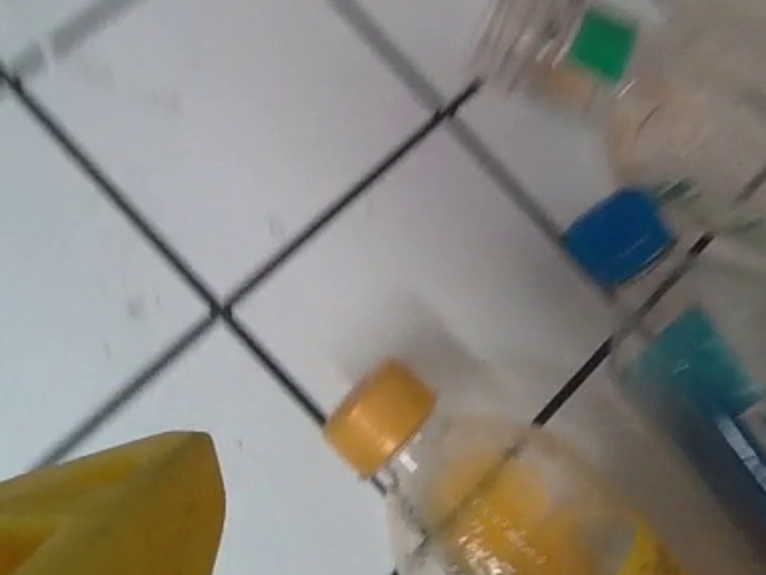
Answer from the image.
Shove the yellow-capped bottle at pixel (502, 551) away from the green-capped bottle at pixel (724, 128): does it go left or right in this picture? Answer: Left.
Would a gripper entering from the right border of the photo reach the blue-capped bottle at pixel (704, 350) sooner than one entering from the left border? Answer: Yes.
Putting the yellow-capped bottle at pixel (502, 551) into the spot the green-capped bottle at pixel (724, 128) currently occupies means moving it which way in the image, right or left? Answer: Right.
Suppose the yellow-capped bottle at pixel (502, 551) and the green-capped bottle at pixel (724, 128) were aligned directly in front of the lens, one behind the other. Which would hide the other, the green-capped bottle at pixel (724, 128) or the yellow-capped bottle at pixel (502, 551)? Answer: The yellow-capped bottle.
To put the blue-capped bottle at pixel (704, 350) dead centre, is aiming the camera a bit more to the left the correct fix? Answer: No.
